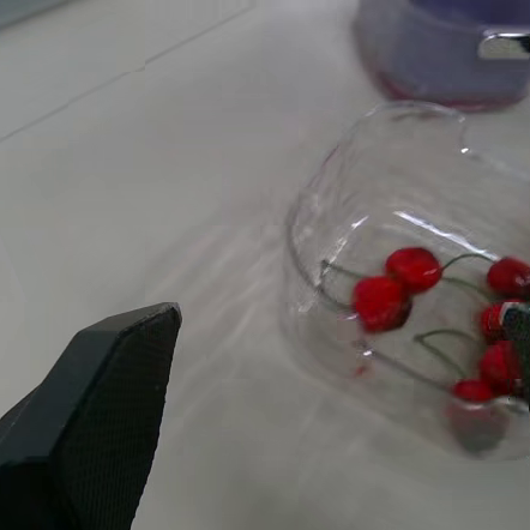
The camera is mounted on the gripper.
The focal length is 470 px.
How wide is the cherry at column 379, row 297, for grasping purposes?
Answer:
32 millimeters
